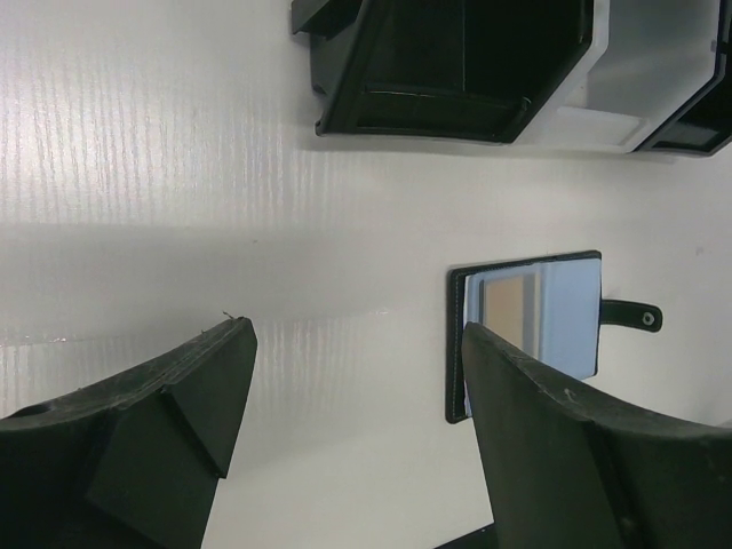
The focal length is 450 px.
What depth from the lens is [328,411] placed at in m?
0.253

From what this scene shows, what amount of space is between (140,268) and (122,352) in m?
0.038

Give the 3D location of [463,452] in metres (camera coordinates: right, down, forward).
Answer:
(0.065, 0.121, 0.311)

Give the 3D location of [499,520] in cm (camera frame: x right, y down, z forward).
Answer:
(3.0, 5.7, 10.4)

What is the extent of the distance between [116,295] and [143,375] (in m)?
0.118

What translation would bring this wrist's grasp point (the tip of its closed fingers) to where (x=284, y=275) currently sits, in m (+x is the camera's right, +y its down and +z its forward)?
(-0.040, -0.018, 0.080)

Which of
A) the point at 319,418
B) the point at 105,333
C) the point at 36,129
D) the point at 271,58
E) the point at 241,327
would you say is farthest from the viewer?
the point at 319,418

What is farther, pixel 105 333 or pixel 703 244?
pixel 703 244

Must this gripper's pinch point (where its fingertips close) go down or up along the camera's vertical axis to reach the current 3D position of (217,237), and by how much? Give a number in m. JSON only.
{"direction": "up", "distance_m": 0.036}

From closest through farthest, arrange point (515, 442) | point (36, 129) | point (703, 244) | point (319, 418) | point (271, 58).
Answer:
point (515, 442) < point (36, 129) < point (271, 58) < point (319, 418) < point (703, 244)

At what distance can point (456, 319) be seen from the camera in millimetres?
285

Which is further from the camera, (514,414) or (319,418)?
(319,418)

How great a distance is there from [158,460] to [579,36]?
0.237 meters

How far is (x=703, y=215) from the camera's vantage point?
0.440 metres

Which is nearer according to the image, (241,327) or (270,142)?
(241,327)

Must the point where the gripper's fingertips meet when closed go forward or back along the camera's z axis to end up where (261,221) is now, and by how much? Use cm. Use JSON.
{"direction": "forward", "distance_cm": 7.1}

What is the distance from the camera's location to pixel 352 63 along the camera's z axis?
16.9 centimetres

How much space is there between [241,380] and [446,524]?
0.245 metres

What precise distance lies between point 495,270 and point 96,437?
0.861ft

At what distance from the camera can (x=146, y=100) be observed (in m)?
0.189

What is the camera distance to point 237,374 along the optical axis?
0.428 feet

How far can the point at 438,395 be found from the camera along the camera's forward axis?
0.960ft

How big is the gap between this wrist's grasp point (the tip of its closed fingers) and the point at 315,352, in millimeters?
101

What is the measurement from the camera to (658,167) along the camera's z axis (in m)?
0.389

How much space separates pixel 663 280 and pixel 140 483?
1.531 ft

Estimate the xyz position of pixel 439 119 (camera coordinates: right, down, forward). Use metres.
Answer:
(0.033, -0.077, 0.215)

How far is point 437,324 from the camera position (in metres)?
0.284
